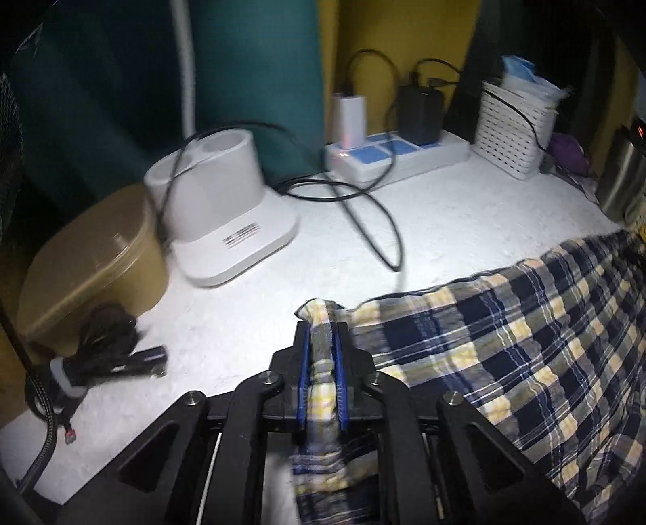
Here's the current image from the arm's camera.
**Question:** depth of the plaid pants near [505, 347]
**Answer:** Around 4.6 in.

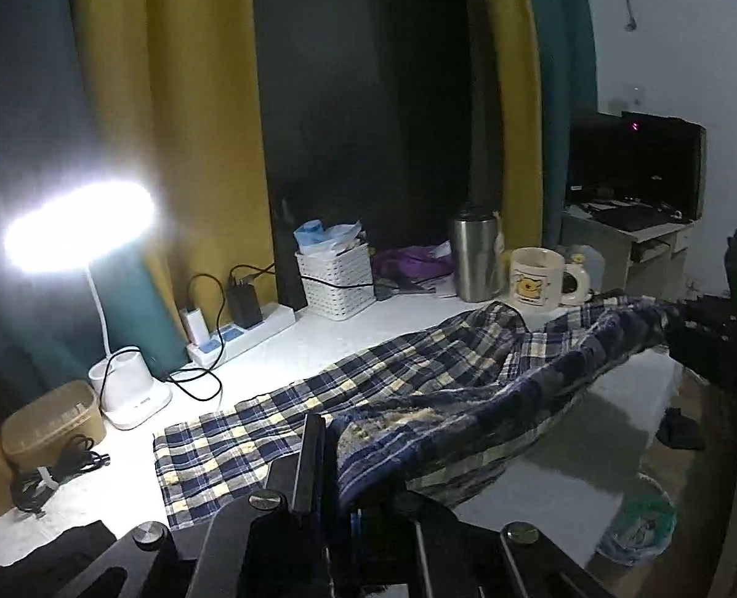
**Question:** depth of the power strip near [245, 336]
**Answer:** Around 23.2 in.

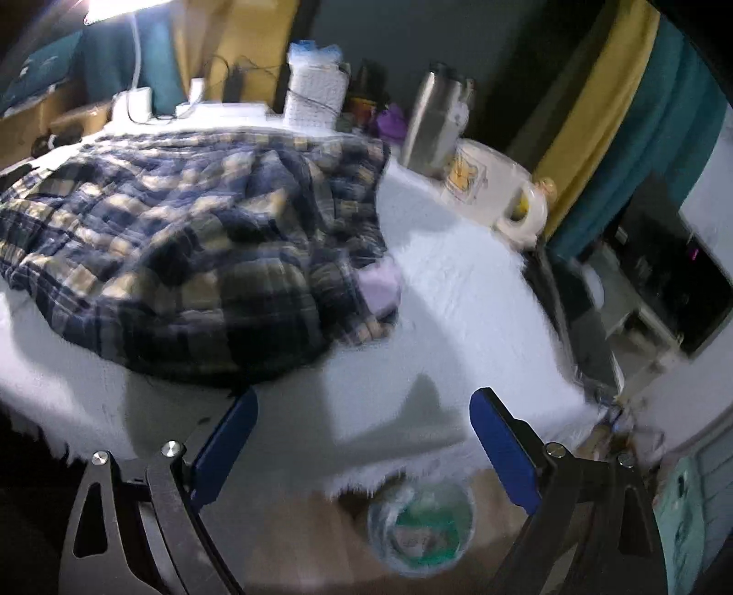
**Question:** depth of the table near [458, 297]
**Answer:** Around 7.7 in.

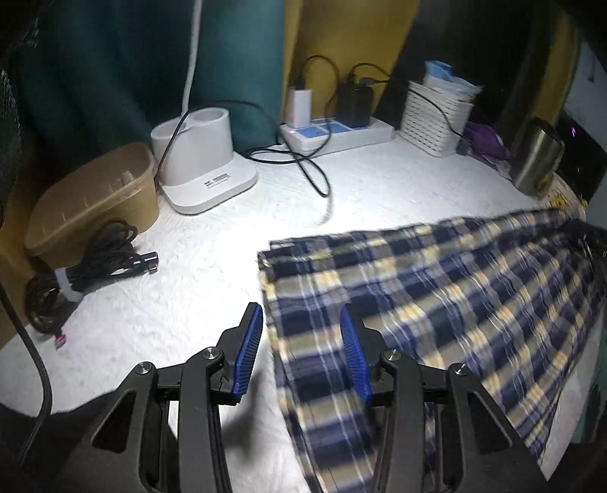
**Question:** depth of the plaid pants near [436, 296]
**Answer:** Around 6.0 in.

